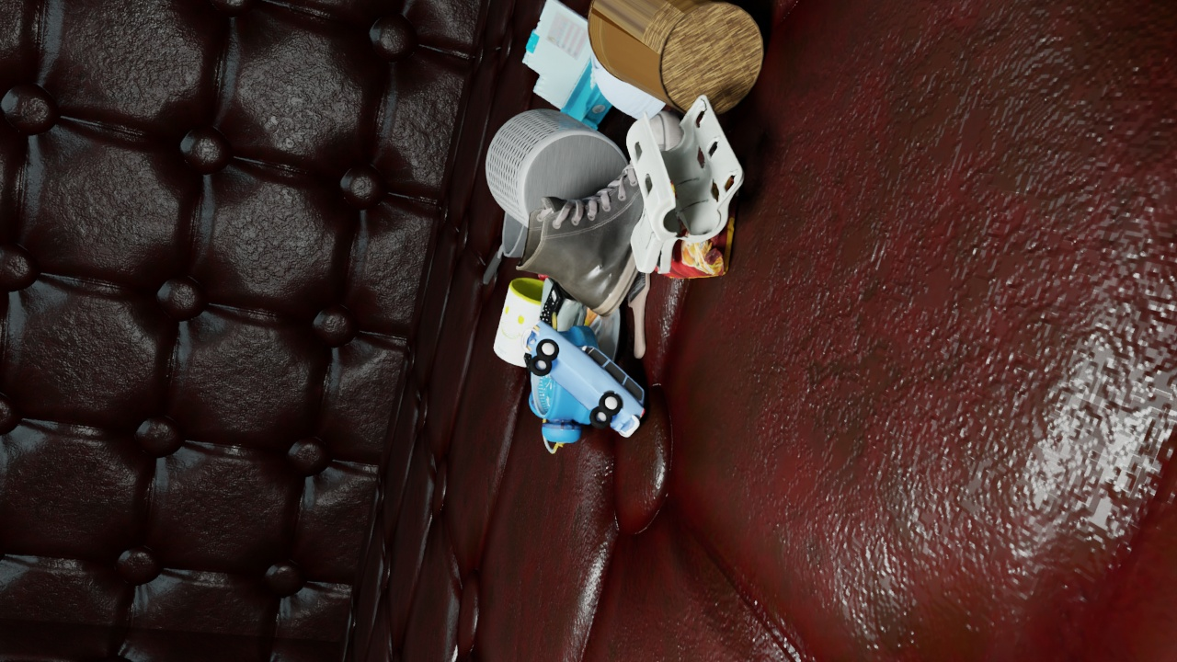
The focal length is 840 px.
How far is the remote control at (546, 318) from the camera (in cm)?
110.8
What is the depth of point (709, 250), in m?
0.773
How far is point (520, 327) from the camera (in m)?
1.185
